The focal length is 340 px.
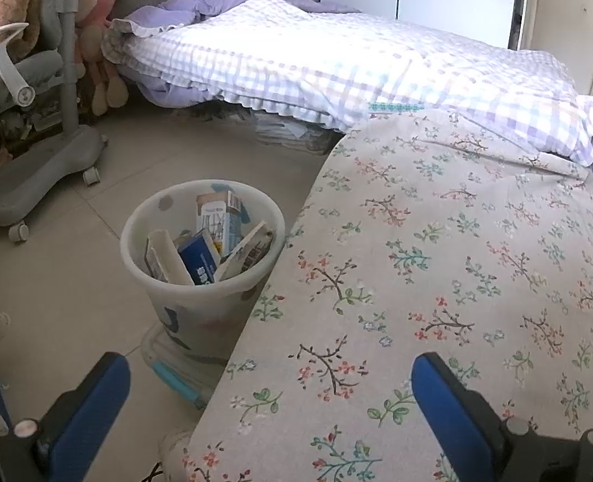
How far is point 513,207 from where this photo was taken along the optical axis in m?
0.394

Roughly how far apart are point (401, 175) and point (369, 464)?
347mm

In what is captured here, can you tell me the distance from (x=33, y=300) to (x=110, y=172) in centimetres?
56.1

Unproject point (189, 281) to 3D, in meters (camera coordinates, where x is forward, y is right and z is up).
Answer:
(0.341, -0.113, -0.042)

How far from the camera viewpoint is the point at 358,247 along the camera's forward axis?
0.323 metres

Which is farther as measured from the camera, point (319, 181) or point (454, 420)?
point (319, 181)

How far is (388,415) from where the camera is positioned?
0.198 metres

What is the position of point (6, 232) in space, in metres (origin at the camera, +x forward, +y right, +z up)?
(0.785, -0.923, 0.046)

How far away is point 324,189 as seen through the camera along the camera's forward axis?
0.401 meters

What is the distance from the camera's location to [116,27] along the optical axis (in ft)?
3.392

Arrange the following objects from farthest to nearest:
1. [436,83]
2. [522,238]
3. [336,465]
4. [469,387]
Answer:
[436,83]
[522,238]
[469,387]
[336,465]

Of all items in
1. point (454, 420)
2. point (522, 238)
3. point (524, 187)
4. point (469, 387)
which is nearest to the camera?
point (454, 420)

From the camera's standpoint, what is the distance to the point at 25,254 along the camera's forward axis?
72.2 centimetres

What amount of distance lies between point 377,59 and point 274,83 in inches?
10.40

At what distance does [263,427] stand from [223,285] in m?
0.143

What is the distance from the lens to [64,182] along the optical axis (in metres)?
0.986

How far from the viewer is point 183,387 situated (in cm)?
39.3

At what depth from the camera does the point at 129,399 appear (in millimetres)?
485

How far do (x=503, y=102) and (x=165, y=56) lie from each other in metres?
1.039

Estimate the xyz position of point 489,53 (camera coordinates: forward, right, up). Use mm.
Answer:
(1017, 770, 743)

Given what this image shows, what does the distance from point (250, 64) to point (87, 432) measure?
89.0cm

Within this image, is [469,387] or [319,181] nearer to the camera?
[469,387]

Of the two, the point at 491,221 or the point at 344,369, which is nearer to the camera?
the point at 344,369
